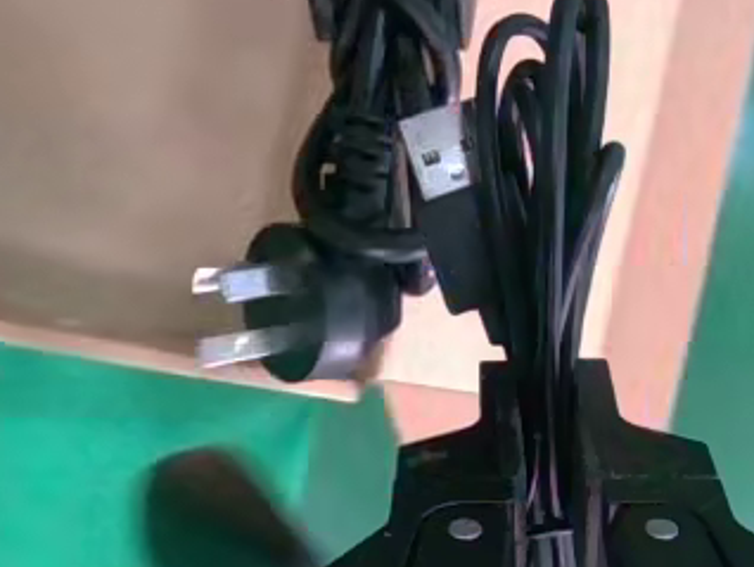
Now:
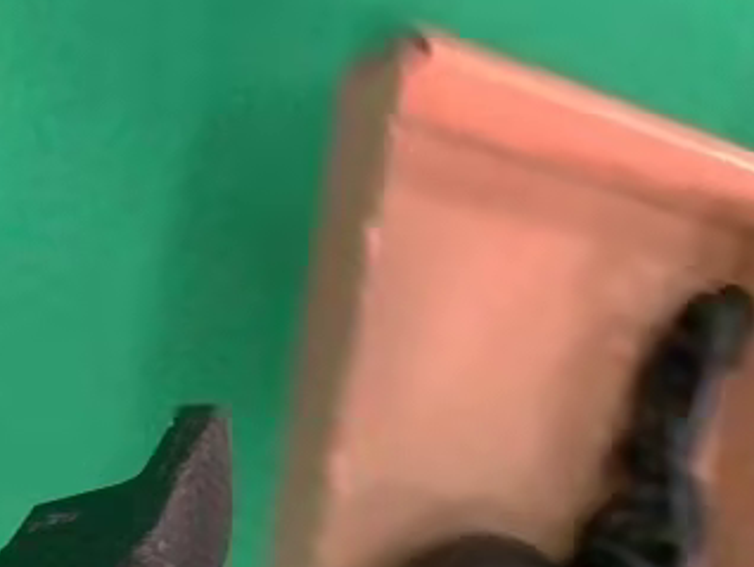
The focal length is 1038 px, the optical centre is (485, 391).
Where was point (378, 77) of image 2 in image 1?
out of view
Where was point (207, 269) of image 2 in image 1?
out of view
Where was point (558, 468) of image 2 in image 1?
out of view
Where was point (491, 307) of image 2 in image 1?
out of view
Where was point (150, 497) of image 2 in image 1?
on the gripper
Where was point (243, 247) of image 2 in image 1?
out of view
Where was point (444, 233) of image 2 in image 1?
out of view
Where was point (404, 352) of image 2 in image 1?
out of view
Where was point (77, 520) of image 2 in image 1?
on the gripper
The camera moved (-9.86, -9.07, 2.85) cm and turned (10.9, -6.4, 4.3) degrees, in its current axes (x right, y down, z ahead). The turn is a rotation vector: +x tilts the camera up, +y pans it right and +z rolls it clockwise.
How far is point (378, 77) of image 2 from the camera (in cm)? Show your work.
In image 1: out of view, so can't triangulate
Depth ≈ 27.6 cm
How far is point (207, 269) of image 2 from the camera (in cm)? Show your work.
In image 1: out of view, so can't triangulate
Depth ≈ 29.1 cm
